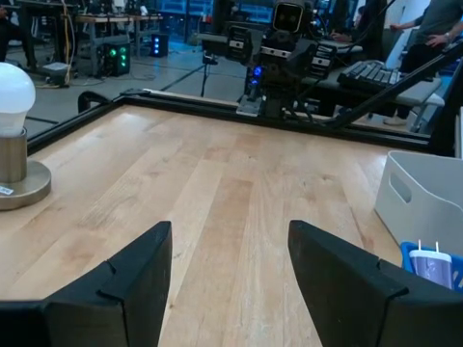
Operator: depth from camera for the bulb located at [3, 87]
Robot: Maybe 32.1 centimeters.
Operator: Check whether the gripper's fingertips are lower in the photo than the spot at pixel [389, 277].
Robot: No.
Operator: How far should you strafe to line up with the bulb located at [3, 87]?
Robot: That's 21.5 centimeters left.
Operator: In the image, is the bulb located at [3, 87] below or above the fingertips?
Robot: The bulb located at [3, 87] appears above the fingertips in the image.
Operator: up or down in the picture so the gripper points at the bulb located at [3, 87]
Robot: That's a move up.
